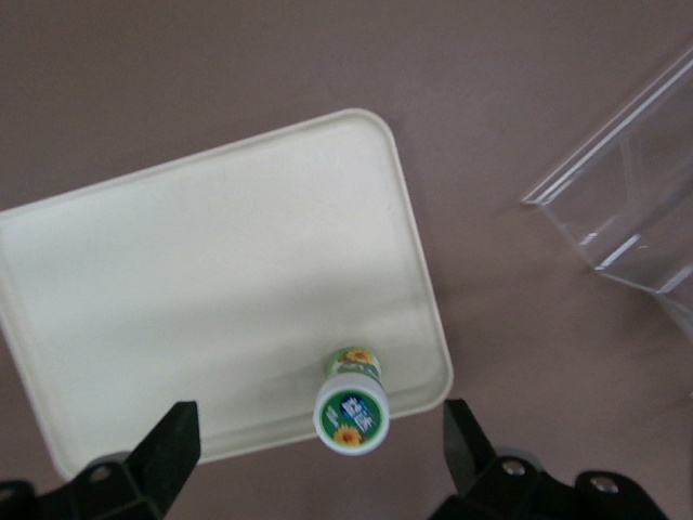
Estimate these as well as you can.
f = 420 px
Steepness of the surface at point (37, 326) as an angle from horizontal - 5 degrees
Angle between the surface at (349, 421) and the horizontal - 4 degrees
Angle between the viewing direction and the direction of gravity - 7 degrees
